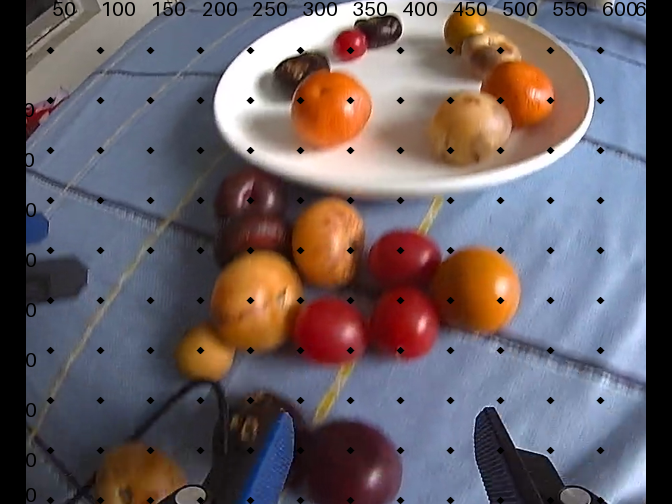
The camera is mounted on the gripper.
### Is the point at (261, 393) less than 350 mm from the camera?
yes

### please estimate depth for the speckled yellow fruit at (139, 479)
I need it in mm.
138 mm

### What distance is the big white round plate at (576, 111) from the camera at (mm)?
218 mm

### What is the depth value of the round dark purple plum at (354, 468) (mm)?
127 mm

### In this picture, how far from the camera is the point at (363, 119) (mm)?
239 mm

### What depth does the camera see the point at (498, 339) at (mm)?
176 mm

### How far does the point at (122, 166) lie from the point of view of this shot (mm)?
320 mm

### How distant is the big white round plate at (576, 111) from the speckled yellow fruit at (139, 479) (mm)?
302 mm

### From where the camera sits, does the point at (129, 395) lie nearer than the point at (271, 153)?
yes

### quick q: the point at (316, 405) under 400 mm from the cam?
yes

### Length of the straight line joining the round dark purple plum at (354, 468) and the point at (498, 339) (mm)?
91 mm

